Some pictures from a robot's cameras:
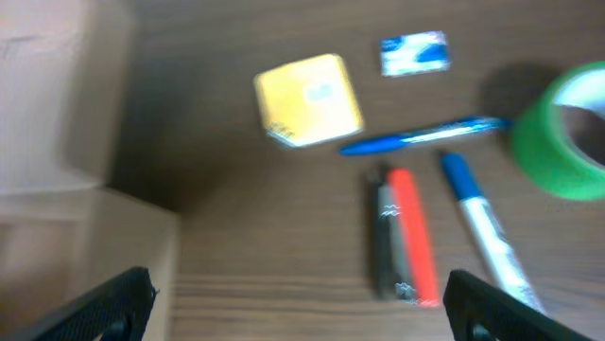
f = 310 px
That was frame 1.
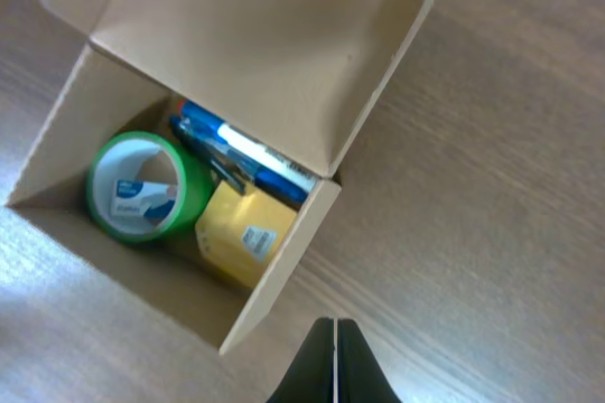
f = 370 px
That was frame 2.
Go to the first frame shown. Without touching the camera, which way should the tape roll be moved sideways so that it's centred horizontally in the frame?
Left.
